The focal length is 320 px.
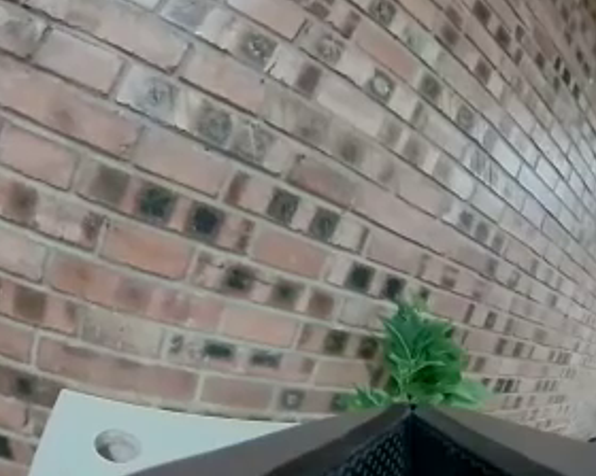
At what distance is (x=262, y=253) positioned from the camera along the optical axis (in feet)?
1.577

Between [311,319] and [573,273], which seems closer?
[311,319]

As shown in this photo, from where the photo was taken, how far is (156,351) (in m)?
0.454

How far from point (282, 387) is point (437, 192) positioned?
1.476 feet

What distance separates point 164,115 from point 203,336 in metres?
0.302

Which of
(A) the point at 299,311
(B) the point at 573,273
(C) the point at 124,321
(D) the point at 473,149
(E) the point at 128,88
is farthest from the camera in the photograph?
(B) the point at 573,273

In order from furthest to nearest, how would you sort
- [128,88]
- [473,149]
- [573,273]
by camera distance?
[573,273] → [473,149] → [128,88]

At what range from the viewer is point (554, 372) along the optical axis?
868mm

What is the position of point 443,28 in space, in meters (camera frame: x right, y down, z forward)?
(0.246, -0.403, 0.503)

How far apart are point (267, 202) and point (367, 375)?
37.1 cm

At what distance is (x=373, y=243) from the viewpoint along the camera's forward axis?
0.534 m

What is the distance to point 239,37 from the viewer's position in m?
0.418

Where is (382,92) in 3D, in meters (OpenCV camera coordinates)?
(0.126, -0.241, 0.491)

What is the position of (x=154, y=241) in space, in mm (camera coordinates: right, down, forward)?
(-189, 3, 433)

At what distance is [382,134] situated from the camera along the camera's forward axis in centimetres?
50.5

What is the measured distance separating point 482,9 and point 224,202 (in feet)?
2.083

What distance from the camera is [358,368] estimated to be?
56.8 cm

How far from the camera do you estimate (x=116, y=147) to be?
401mm

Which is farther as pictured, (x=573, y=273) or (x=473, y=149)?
(x=573, y=273)

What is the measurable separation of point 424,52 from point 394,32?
0.068 meters

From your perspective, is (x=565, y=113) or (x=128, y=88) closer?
(x=128, y=88)

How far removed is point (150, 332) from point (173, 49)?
0.371 m

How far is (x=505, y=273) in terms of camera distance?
0.665 metres
